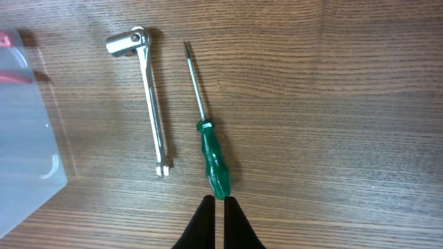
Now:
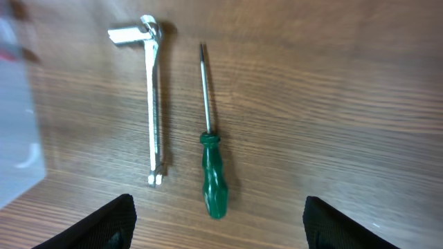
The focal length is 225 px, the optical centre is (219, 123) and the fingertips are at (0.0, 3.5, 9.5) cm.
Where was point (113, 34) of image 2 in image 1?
[109, 47]
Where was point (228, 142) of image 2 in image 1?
[223, 127]
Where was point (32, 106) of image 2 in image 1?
[49, 121]
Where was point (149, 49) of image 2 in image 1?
[141, 54]
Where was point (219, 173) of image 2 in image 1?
[218, 156]
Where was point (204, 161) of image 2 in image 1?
[203, 147]
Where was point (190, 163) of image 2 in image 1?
[192, 152]
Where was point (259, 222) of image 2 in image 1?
[263, 199]
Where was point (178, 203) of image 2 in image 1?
[187, 192]
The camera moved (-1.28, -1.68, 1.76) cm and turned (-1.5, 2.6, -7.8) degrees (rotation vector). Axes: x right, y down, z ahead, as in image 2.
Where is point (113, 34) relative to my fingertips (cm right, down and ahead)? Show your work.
In image 1: (109, 47)
Lens distortion: small, but the point shifts too little to triangulate reliably
Depth by eye ≈ 15.4 cm
Right of the camera = (x − centre x) × depth / focal length = (113 − 219) × 15.4 / 225 = -7.3 cm
Down from the camera = (y − centre y) × depth / focal length = (34 − 123) × 15.4 / 225 = -6.1 cm
From the fingertips = (right, down, depth) − fingertips = (-7.3, -6.1, 15.4) − (0.0, 3.5, 9.5) = (-7.3, -9.6, 5.9) cm
Is that point where the fingertips would close? no
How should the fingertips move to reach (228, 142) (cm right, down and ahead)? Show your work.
In image 1: (223, 127)
Lens distortion: small
With the camera's turn undone = (223, 127) rotated by (1.5, -2.6, 7.8) degrees = (213, 121)
Parallax in y = 121 − 142 = -21 px
Pixels from centre = 121 − 123 = -2 px
Depth = (focal length × move down − pixels from centre × move ahead) / parallax = (225 × (-1.68) − (-2) × 1.76) / (-21) = (-378 − (-3.52)) / (-21) = -374.48 / (-21) = 17.8 cm
Right of the camera = (x − centre x) × depth / focal length = (228 − 219) × 17.8 / 225 = 0.7 cm
Down from the camera = (y − centre y) × depth / focal length = (142 − 123) × 17.8 / 225 = 1.5 cm
From the fingertips = (right, down, depth) − fingertips = (0.7, 1.5, 17.8) − (0.0, 3.5, 9.5) = (0.7, -2.0, 8.3) cm
Is that point where the fingertips would close? no
